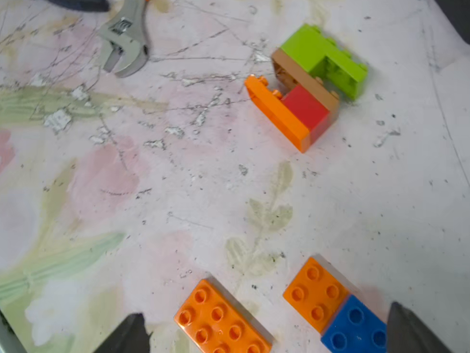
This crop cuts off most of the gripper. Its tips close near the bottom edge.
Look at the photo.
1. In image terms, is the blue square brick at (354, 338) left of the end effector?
No.
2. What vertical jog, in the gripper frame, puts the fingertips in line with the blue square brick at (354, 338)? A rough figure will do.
The TCP, moving up or down in the end effector's frame to center on the blue square brick at (354, 338), needs to go 9cm down.
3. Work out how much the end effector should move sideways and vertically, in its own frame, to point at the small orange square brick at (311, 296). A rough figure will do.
It's 3cm right and 9cm down in the gripper's frame.
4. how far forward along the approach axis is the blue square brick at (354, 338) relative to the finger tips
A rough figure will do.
Something like 6cm.
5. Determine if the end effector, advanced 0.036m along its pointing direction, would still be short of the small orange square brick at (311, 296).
Yes.
